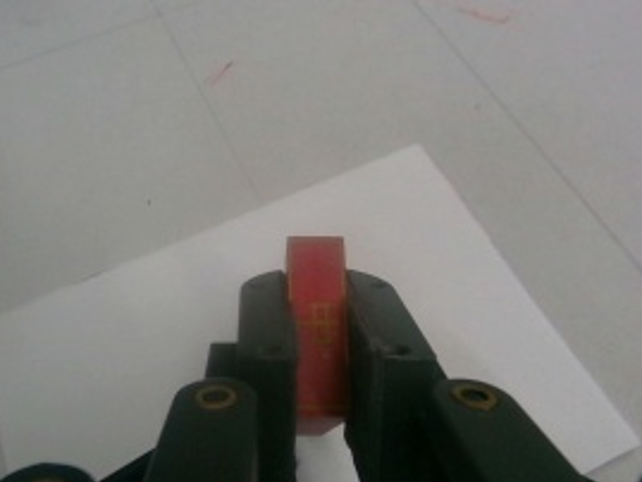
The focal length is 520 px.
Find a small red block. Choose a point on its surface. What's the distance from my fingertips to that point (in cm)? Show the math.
Where the fingertips would meet: at (307, 316), depth: about 11.2 cm
Small red block: at (316, 313), depth: about 9.4 cm
Forward = object depth - fingertip depth = 9.4 - 11.2 = -1.8 cm
Right of the fingertips: about 0.0 cm
Down from the fingertips: about -0.1 cm
Total distance = sqrt(forward^2 + right^2 + down^2) = sqrt((-1.8)^2 + 0.0^2 + (-0.1)^2) = 1.8 cm
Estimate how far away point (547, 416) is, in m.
0.133
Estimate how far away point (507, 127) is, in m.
0.173
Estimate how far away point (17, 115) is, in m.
0.184
